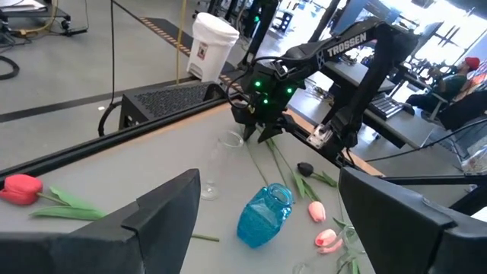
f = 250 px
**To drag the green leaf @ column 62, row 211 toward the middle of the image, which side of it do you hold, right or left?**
Right.

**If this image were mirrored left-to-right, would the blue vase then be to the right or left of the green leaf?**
Left.

